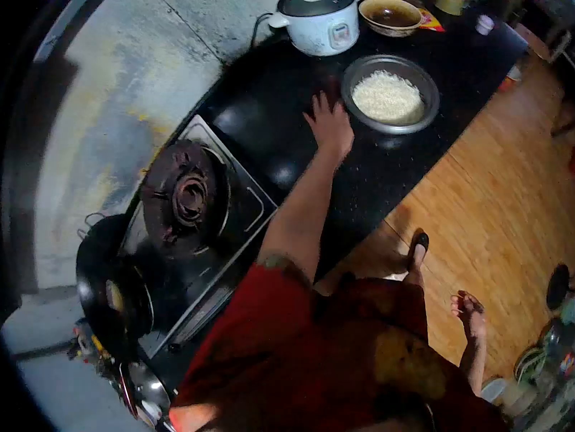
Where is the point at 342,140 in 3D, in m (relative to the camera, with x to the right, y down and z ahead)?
(0.105, -0.147, 0.405)

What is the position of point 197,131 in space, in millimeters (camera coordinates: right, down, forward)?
(-209, -189, 449)

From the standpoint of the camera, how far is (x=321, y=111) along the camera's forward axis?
0.445 meters

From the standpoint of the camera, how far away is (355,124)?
1.446 ft

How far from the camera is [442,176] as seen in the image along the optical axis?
1025 millimetres

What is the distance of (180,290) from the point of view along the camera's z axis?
0.454 meters

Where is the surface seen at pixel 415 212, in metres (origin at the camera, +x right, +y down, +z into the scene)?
(0.694, -0.019, 1.065)

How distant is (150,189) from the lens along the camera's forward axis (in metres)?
0.483

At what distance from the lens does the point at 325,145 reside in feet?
1.344

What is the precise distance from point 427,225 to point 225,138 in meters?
1.095

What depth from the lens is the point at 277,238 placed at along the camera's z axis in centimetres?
28.3

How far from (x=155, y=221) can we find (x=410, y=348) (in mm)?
552

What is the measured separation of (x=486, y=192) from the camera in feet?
3.049

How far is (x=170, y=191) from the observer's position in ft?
1.541
